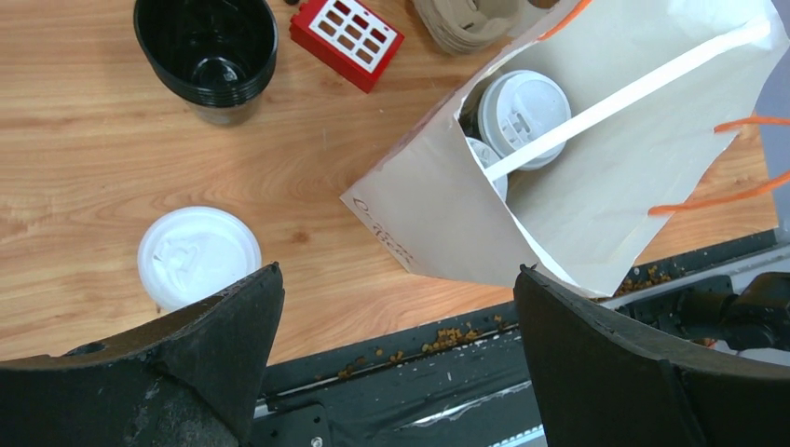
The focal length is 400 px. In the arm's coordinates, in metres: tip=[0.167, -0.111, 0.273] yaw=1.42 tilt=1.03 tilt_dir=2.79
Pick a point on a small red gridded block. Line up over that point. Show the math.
Small red gridded block: pixel (347, 38)
Going straight down, the gripper lands at: (313, 271)
Gap right in the picture ≈ 0.020 m
Gap up in the picture ≈ 0.230 m
Picture right, in the arm's axes = (cos(yaw), sin(yaw)) = (cos(1.42), sin(1.42)) = (0.150, 0.989)
Picture up, in the arm's axes = (-sin(yaw), cos(yaw)) = (-0.989, 0.150)
Move = gap right · picture right + gap up · picture up = 0.020 · (0.150, 0.989) + 0.230 · (-0.989, 0.150) = (-0.224, 0.054) m
Goal = tip + move = (0.167, -0.111) + (-0.224, 0.054) = (-0.057, -0.057) m
Length of the move = √((-0.224)² + 0.054²) = 0.230 m
Lined up before moving (within 0.02 m)? 0.230 ≥ 0.02, so no
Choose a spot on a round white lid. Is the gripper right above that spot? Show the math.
Round white lid: pixel (198, 256)
Going straight down, the gripper lands at: (313, 271)
Gap right in the picture ≈ -0.100 m
Gap up in the picture ≈ 0.011 m
Picture right, in the arm's axes = (cos(yaw), sin(yaw)) = (cos(1.42), sin(1.42)) = (0.150, 0.989)
Picture up, in the arm's axes = (-sin(yaw), cos(yaw)) = (-0.989, 0.150)
Move = gap right · picture right + gap up · picture up = -0.100 · (0.150, 0.989) + 0.011 · (-0.989, 0.150) = (-0.026, -0.097) m
Goal = tip + move = (0.167, -0.111) + (-0.026, -0.097) = (0.141, -0.208) m
Length of the move = √((-0.026)² + (-0.097)²) = 0.100 m
Lined up (within 0.02 m)? 0.100 ≥ 0.02, so no
